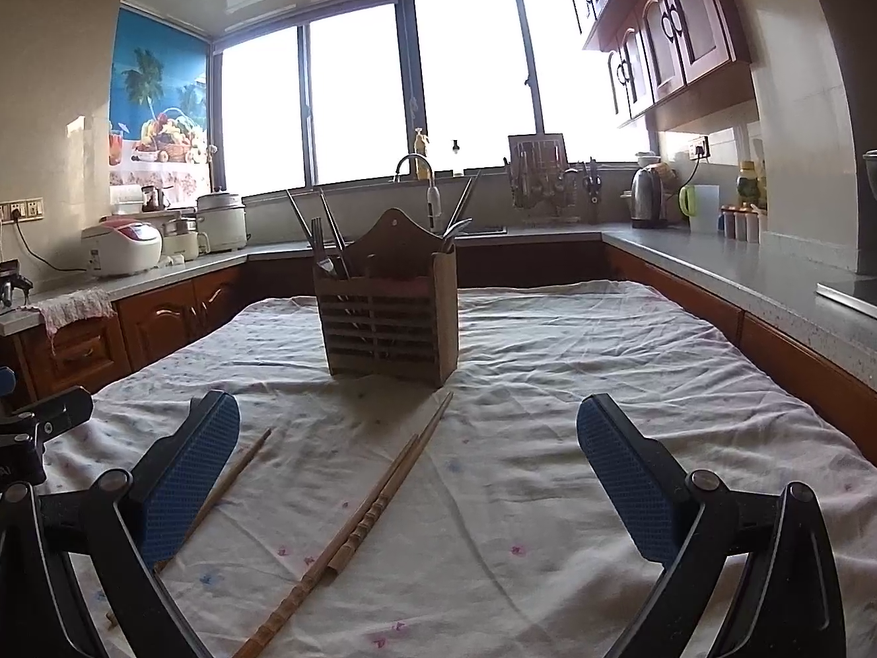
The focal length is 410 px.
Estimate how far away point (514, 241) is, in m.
1.388
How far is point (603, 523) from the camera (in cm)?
18.6
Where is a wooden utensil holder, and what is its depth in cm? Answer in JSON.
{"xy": [395, 328], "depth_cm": 42.4}
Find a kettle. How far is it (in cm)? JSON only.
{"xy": [648, 193], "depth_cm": 128.6}
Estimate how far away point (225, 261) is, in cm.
149.2
